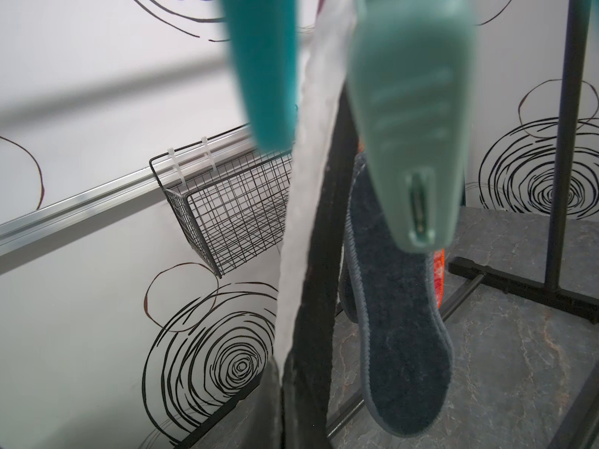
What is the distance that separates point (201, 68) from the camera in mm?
368

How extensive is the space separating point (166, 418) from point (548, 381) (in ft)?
1.929

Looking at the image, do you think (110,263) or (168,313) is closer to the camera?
(110,263)

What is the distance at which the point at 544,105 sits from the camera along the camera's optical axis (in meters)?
0.591

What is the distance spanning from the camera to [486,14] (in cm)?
59.2

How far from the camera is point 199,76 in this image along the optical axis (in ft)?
1.211

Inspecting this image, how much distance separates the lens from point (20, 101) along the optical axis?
0.874ft

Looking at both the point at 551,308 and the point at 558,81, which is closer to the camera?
the point at 551,308

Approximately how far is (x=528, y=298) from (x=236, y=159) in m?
0.551

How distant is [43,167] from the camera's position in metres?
0.289

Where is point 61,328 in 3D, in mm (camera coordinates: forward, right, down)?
(327, -334, 137)

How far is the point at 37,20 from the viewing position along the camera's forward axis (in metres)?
0.263

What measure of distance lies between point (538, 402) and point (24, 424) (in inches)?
27.12

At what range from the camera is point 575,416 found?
32.0cm

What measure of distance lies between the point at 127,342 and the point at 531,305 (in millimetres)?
674

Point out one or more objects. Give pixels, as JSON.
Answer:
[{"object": "black insole", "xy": [309, 311]}, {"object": "black wire basket", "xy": [228, 218]}, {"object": "blurred teal peg", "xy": [264, 78]}]

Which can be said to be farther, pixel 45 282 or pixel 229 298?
pixel 229 298

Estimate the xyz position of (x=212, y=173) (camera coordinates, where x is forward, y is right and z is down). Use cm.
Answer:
(38.0, -13.5, -7.3)
